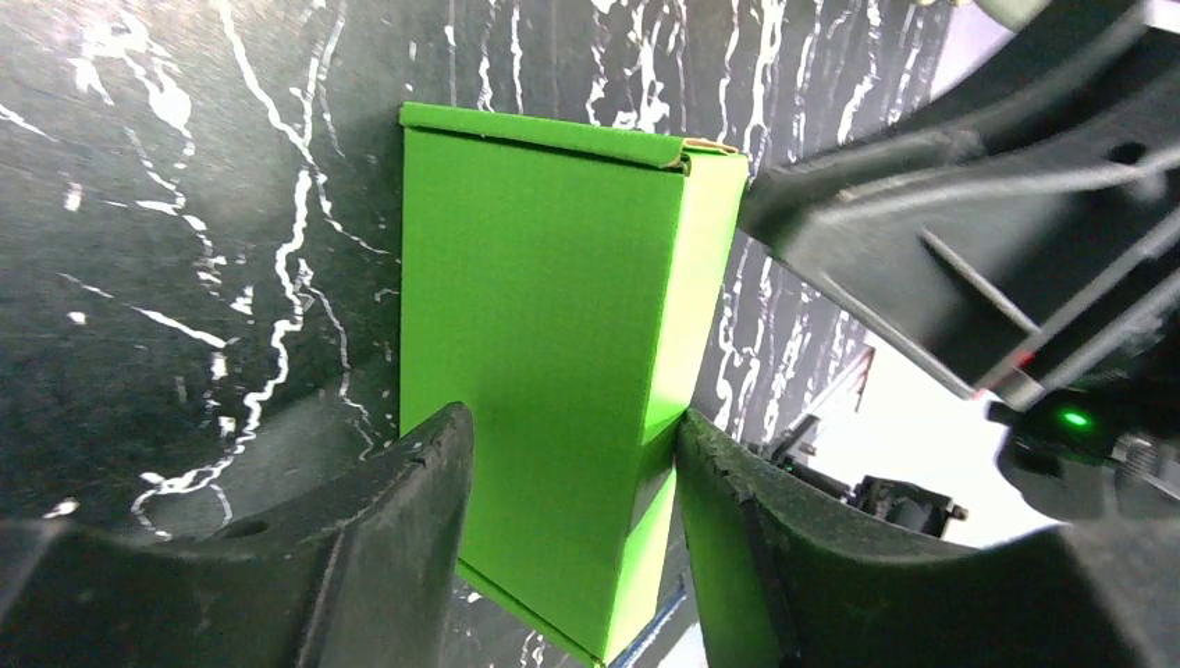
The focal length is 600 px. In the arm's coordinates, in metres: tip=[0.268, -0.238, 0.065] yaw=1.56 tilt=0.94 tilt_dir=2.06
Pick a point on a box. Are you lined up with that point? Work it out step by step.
Box: pixel (567, 228)
Going straight down, the gripper lands at: (569, 411)
Offset right in the image: about -0.004 m
Offset up in the image: about 0.048 m
Image right, in the arm's axes = (cos(yaw), sin(yaw)) = (cos(1.56), sin(1.56)) = (0.011, 1.000)
Image up, in the arm's axes = (-sin(yaw), cos(yaw)) = (-1.000, 0.011)
Move = offset right * image right + offset up * image up = -0.004 * (0.011, 1.000) + 0.048 * (-1.000, 0.011) = (-0.048, -0.003) m
Goal = tip + move = (0.268, -0.238) + (-0.048, -0.003) = (0.220, -0.241) m
Distance to move = sqrt((-0.048)^2 + (-0.003)^2) = 0.048 m
Lined up (within 0.02 m)? 0.048 >= 0.02, so no
